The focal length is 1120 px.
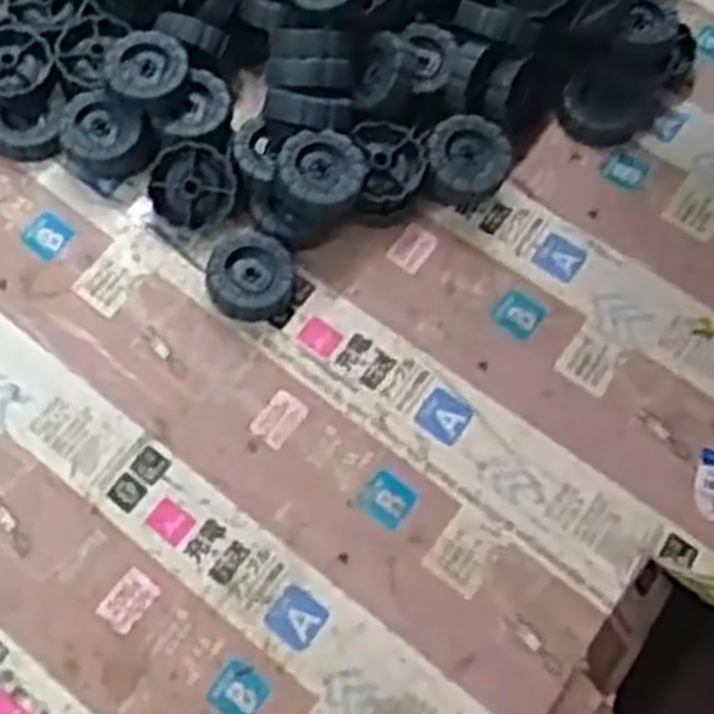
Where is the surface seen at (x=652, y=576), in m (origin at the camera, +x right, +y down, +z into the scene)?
(0.119, 0.088, 0.474)

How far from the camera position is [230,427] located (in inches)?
18.43

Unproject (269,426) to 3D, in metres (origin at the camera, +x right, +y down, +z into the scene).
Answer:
(-0.037, 0.029, 0.469)

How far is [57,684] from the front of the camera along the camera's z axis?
429 millimetres

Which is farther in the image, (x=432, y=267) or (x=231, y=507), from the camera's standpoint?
(x=432, y=267)

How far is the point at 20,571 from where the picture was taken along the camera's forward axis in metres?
0.442

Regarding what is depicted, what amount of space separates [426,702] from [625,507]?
114 millimetres

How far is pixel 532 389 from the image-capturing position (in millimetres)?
489

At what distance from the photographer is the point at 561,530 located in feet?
1.532

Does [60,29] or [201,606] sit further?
[60,29]

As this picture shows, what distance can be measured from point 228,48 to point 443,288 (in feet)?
0.494

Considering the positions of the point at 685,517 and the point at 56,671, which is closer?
the point at 56,671

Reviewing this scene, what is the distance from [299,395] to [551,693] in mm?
151

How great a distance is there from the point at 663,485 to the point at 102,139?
0.930 ft

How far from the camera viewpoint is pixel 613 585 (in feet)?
1.514

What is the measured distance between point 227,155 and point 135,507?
0.159m

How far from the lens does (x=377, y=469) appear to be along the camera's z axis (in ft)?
1.538

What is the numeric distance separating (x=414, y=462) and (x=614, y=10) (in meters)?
0.229

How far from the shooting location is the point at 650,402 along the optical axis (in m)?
0.493

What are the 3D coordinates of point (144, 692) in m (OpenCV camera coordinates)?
(-0.082, 0.128, 0.431)

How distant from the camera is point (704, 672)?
0.500 meters
